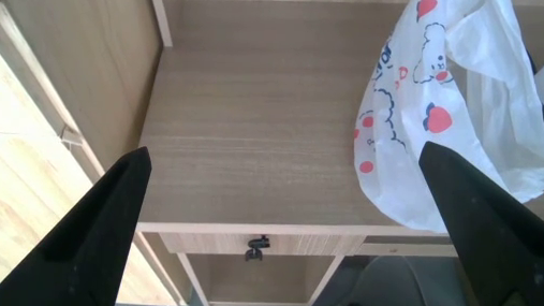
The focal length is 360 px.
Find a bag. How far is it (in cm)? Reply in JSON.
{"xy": [455, 112], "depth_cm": 34.9}
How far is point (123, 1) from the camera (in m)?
0.464
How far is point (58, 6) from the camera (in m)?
0.332
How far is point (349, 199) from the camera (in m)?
0.453
